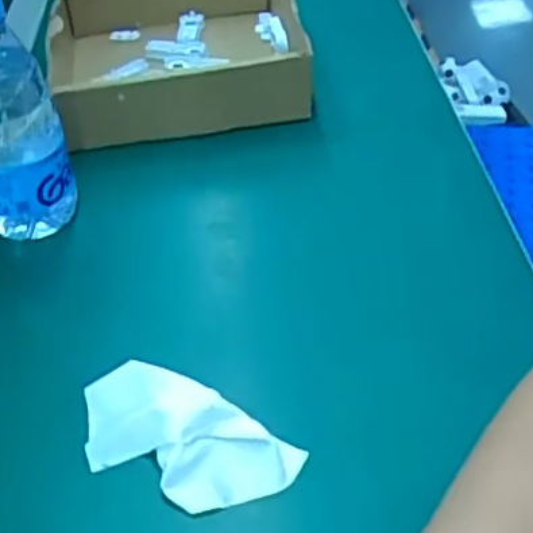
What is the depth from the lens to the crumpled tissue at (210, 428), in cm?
38.1
